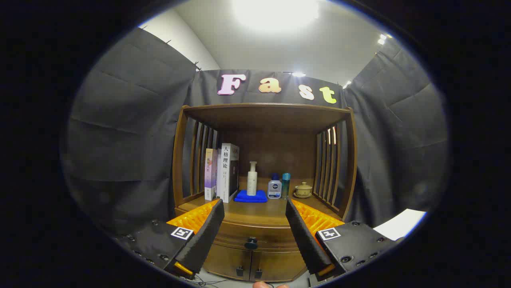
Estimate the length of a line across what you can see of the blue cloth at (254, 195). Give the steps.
Actual size ≈ 12.4 cm
Edge pixels: (236, 195), (266, 196)
Size in the image = √((266 − 236)² + (196 − 195)²) = 30 px
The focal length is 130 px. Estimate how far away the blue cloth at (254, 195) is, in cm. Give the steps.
Distance from the camera = focal length × actual size / size in the image = 130 × 12.4 / 30 = 53.7 cm
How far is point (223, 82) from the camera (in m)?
1.351
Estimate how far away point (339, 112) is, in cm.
34.5
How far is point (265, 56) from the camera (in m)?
1.769
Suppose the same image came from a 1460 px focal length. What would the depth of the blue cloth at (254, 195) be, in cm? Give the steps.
Distance from the camera = focal length × actual size / size in the image = 1460 × 12.4 / 30 = 603.5 cm
